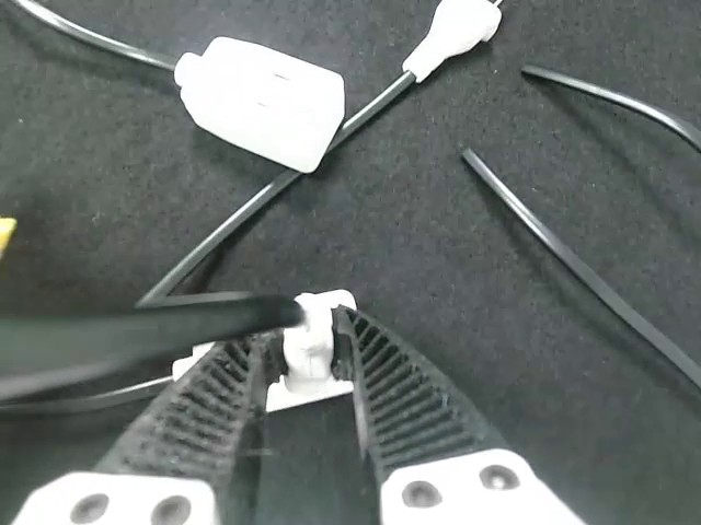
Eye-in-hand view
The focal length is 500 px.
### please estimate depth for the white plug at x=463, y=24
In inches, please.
7.3in

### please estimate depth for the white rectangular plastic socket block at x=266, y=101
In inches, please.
6.2in

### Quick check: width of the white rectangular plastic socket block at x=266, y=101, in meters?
0.033m

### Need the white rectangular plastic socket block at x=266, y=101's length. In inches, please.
2.3in

